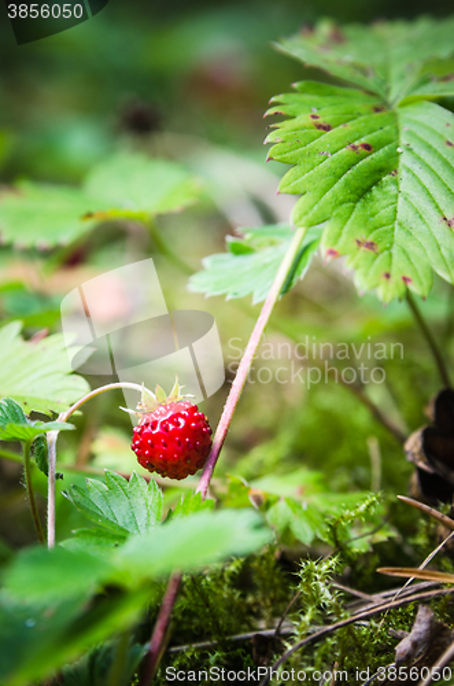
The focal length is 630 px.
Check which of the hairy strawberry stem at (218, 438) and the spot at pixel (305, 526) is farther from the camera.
the spot at pixel (305, 526)
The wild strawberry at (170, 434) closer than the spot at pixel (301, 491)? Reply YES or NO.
YES
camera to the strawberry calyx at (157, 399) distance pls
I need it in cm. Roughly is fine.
approx. 11 cm
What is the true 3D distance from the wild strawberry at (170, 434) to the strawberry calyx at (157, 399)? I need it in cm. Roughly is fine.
approx. 1 cm
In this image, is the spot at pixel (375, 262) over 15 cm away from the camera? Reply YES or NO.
NO
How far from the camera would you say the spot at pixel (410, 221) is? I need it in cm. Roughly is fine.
approx. 11 cm
